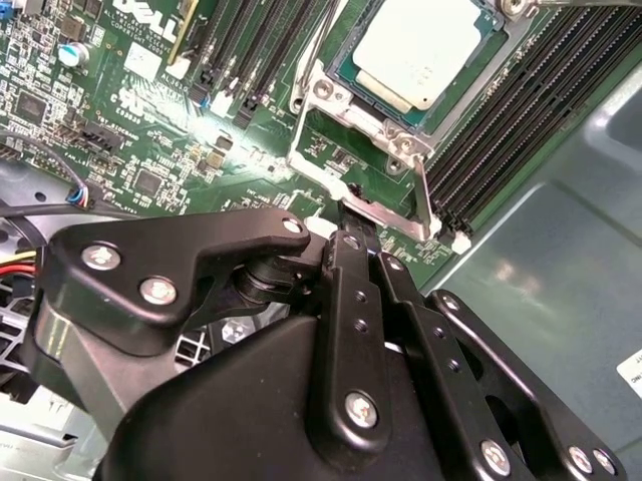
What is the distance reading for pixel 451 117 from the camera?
0.608ft

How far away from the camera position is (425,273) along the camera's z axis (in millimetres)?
234

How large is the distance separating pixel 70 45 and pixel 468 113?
17.4 cm

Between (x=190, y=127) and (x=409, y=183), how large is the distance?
11.1cm

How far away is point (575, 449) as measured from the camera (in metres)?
0.081

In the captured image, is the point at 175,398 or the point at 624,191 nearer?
the point at 175,398

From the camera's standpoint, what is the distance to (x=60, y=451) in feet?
0.583

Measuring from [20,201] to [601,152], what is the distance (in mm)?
292

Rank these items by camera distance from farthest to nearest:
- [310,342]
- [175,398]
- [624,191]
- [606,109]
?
[606,109] > [624,191] > [310,342] > [175,398]

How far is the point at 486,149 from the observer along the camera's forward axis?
7.62 inches

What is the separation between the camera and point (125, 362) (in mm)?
67

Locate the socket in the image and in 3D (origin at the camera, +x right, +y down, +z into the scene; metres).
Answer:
[323,89], at (0.002, -0.065, 0.173)

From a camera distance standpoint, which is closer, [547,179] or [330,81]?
[330,81]

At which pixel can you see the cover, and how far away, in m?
[420, 191], 0.195 m

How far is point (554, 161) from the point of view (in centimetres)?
19.5

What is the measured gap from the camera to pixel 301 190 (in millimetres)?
204

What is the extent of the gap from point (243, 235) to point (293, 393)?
0.143 ft

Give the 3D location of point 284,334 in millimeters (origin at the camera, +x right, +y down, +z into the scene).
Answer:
(-7, 20, 81)

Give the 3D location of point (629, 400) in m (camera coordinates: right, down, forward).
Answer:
(0.096, 0.050, 0.122)
